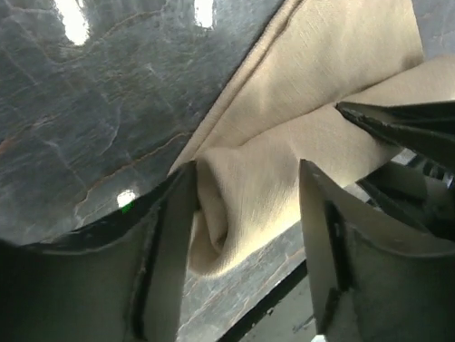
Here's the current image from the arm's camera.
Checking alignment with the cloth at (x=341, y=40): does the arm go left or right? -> Right
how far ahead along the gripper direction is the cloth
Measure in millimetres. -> Around 83 mm
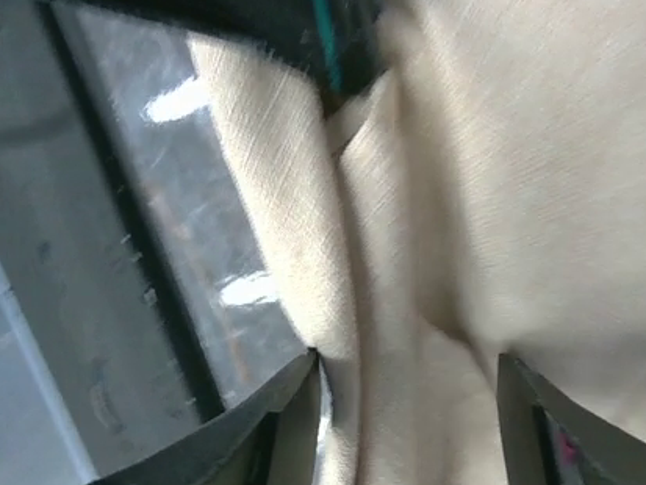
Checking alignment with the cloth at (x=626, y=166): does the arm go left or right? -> Right
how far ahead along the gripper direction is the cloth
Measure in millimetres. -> Around 24 mm
